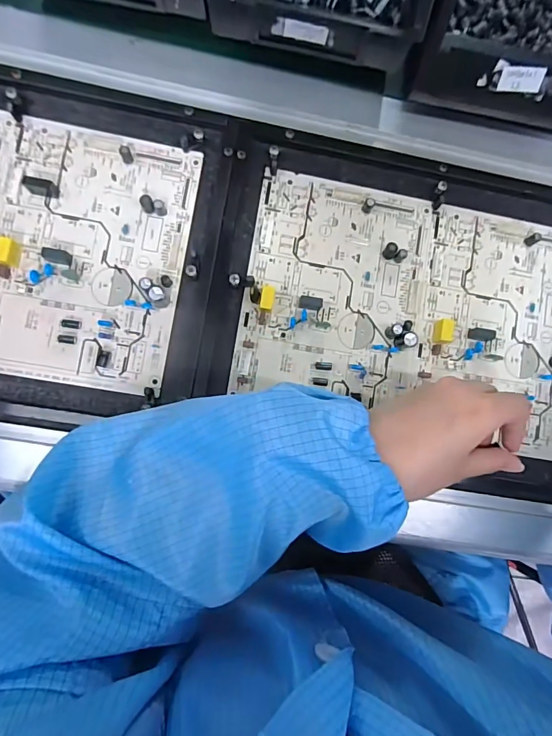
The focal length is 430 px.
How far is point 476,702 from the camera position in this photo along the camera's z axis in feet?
0.69

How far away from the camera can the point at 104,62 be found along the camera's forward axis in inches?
13.81

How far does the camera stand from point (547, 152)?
0.37 m

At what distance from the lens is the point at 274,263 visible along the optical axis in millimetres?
352

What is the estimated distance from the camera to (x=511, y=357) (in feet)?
1.17

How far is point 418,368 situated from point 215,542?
211 mm

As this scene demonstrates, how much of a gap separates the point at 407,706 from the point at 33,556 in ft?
0.77

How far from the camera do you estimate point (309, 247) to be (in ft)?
1.16

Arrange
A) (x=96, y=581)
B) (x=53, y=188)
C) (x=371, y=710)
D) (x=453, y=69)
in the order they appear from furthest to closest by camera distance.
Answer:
1. (x=53, y=188)
2. (x=453, y=69)
3. (x=96, y=581)
4. (x=371, y=710)

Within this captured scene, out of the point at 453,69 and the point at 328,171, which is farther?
the point at 328,171

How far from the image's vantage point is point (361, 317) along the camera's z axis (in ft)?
1.16

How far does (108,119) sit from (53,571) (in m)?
0.33

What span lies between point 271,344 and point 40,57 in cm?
28.4

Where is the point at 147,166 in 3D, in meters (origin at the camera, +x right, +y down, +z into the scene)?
(-0.102, -0.160, 0.351)

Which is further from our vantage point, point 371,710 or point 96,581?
point 96,581

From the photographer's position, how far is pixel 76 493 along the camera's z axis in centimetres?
27.4

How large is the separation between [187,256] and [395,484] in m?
0.23

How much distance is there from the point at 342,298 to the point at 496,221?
153mm

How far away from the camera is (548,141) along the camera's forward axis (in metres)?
0.37

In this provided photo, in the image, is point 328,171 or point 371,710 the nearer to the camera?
point 371,710

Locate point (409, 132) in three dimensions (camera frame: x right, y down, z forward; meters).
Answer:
(0.112, -0.194, 0.357)

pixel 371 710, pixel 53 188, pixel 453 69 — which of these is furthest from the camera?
pixel 53 188

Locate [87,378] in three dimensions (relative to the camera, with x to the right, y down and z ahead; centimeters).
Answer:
(-14.3, 0.9, 33.4)
